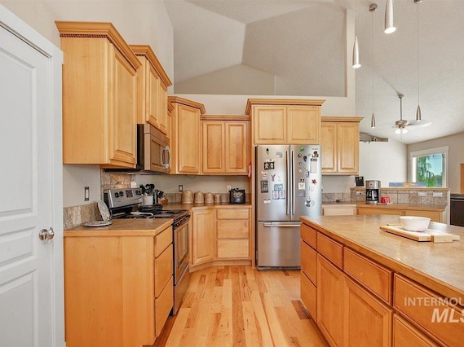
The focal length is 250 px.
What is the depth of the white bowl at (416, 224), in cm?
147.9
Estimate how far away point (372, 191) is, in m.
4.090
